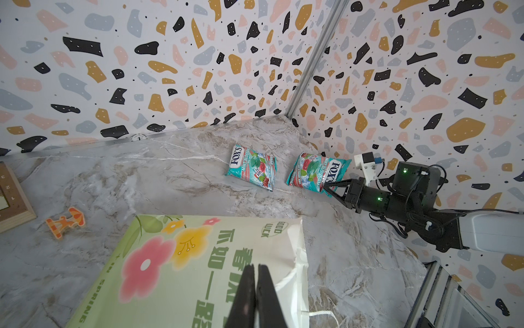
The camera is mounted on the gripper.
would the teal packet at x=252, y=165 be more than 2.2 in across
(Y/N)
Y
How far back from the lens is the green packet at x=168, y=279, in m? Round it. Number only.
0.17
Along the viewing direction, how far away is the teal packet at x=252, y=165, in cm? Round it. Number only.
53
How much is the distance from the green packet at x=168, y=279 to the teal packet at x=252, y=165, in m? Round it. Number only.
0.38
